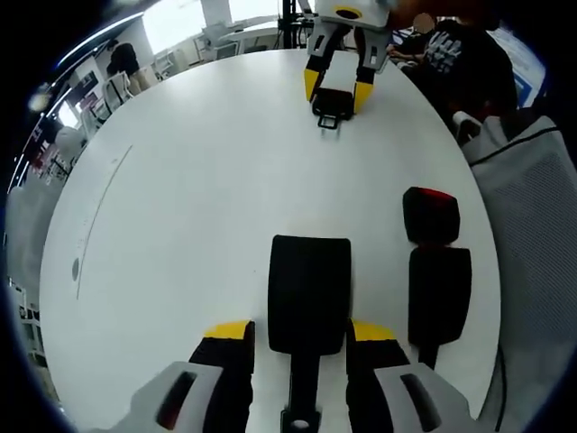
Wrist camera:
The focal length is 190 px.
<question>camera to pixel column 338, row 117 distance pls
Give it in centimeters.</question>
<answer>20.1 centimeters</answer>
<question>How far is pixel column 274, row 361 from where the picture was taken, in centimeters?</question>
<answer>12.0 centimeters</answer>
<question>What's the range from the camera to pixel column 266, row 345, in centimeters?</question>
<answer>12.4 centimeters</answer>
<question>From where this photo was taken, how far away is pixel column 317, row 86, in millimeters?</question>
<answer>197 millimeters</answer>
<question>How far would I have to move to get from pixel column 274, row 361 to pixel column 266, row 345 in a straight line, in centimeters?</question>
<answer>1.4 centimeters</answer>
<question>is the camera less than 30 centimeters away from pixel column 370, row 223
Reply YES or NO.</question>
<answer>YES</answer>
